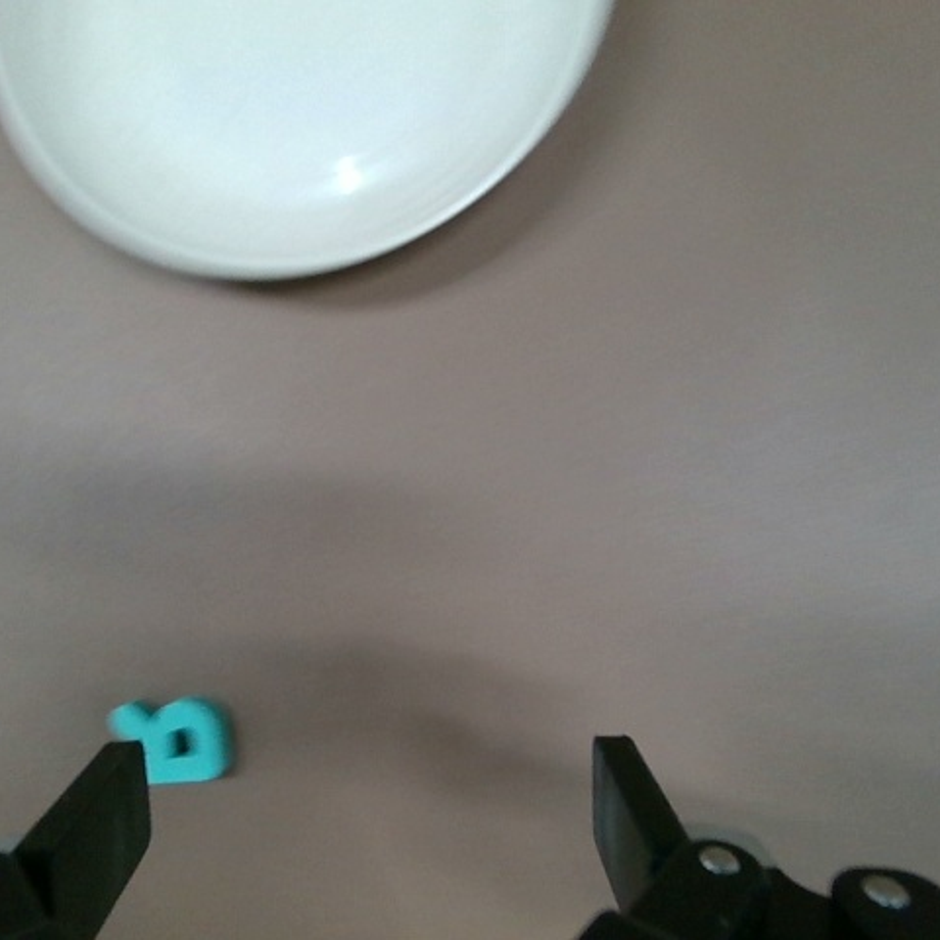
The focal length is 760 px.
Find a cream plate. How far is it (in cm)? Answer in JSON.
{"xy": [290, 118], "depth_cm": 25.0}
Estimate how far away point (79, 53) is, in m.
0.255
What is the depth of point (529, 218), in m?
0.244
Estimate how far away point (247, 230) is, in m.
0.241
